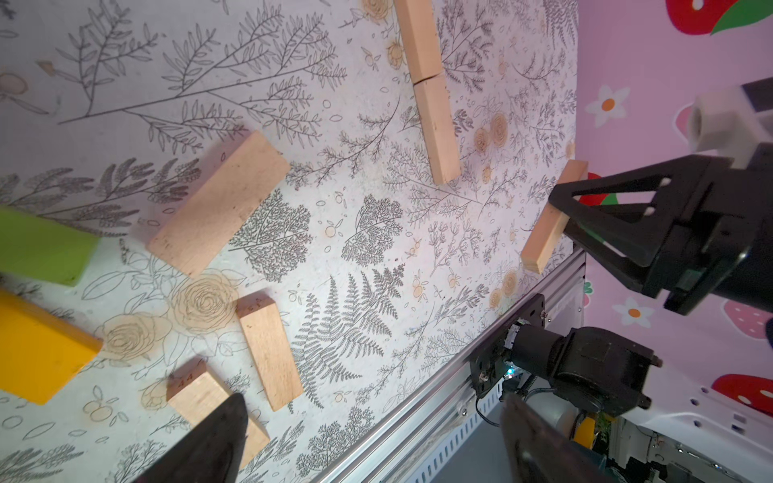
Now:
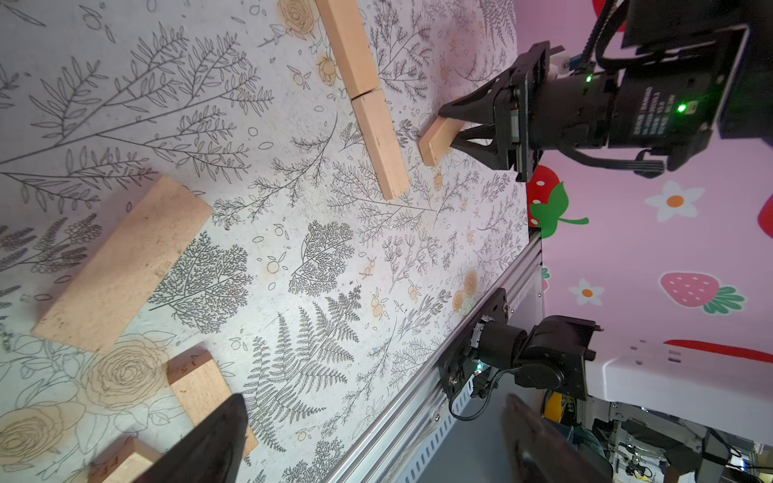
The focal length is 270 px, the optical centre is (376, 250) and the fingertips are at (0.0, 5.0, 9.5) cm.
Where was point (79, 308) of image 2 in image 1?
[181, 234]
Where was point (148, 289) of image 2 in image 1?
[232, 229]
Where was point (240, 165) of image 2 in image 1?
[313, 133]
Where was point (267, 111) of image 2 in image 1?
[340, 87]
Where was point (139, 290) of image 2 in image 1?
[226, 228]
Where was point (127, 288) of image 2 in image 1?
[217, 225]
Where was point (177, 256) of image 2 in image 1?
[256, 206]
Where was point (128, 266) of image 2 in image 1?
[220, 205]
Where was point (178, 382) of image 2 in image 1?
[246, 317]
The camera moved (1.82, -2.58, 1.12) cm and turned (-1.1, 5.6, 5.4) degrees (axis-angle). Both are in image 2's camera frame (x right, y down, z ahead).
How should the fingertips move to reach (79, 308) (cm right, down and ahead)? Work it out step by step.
In image 1: (181, 234)
Lens distortion: small, but non-square pixels can throw off triangulation
Estimated depth ≈ 13.1 cm
Right of the camera ≈ -14.5 cm
Down from the camera ≈ 2.6 cm
Offset = (right, down, depth) - fingertips = (-14.5, 2.6, 13.1) - (0.0, 5.0, 9.5) = (-14.5, -2.4, 3.6) cm
Between the fingers? no
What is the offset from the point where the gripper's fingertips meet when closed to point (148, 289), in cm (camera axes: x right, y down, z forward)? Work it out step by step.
In image 1: (232, 229)
Lens distortion: small, but non-square pixels can throw off triangulation
Estimated depth ≈ 14.7 cm
Right of the camera = (x - centre x) × depth / focal length = (148 - 376) × 14.7 / 270 = -12.4 cm
Down from the camera = (y - centre y) × depth / focal length = (289 - 250) × 14.7 / 270 = 2.1 cm
Offset = (right, down, depth) - fingertips = (-12.4, 2.1, 14.7) - (0.0, 5.0, 9.5) = (-12.4, -2.9, 5.2) cm
Between the fingers? no
